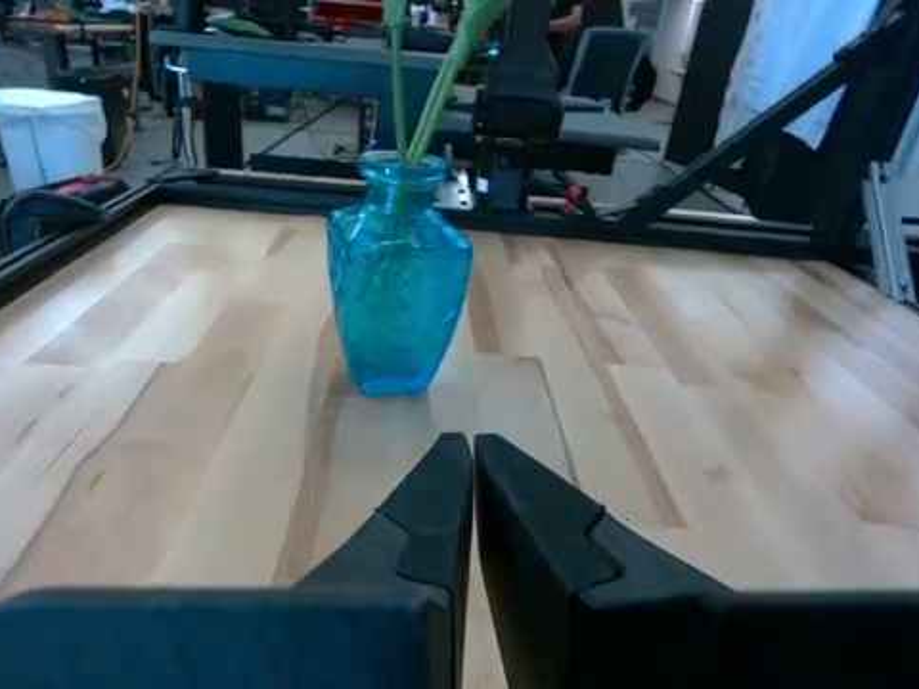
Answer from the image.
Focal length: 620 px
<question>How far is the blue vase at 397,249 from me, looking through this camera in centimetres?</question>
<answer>The blue vase at 397,249 appears at a camera distance of 30.2cm.</answer>
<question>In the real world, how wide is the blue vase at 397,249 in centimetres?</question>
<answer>The estimated width of the blue vase at 397,249 is 7.2cm.</answer>
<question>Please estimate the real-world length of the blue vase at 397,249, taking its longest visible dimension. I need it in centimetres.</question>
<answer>The estimated length of the blue vase at 397,249 is 12.0cm.</answer>
